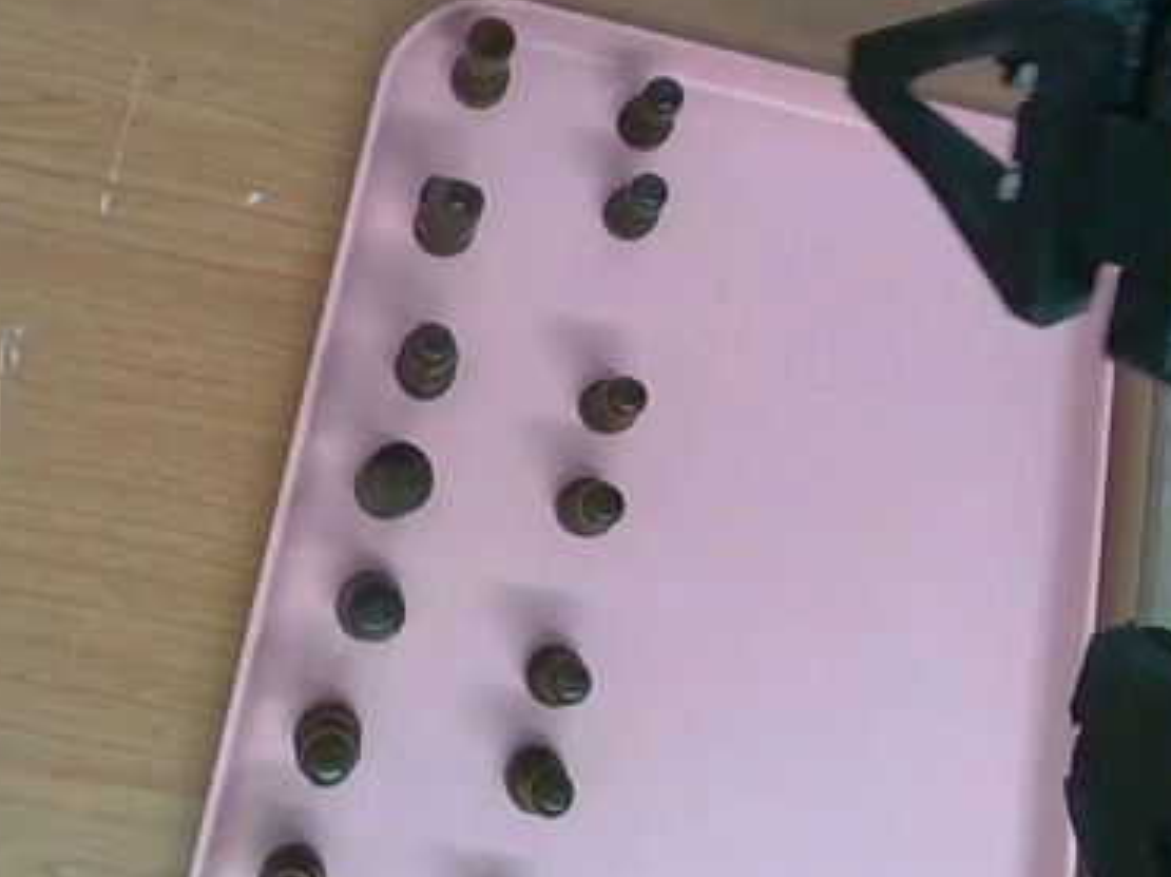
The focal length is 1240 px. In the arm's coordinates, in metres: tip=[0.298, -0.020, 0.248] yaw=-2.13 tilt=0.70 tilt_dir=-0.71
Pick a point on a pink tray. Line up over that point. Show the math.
Pink tray: pixel (827, 618)
Where the gripper would land: (386, 622)
Error right in the picture ≈ 0.119 m
Error up in the picture ≈ 0.000 m
Picture right, in the arm's axes = (cos(yaw), sin(yaw)) = (cos(-2.13), sin(-2.13)) = (-0.531, -0.848)
Picture up, in the arm's axes = (-sin(yaw), cos(yaw)) = (0.848, -0.531)
Move = error right * picture right + error up * picture up = 0.119 * (-0.531, -0.848) + 0.000 * (0.848, -0.531) = (-0.063, -0.101) m
New position = tip + move = (0.298, -0.020) + (-0.063, -0.101) = (0.235, -0.121) m
Length of the move = sqrt((-0.063)^2 + (-0.101)^2) = 0.119 m
Lined up to begin with (within 0.02 m)? 0.119 >= 0.02, so no
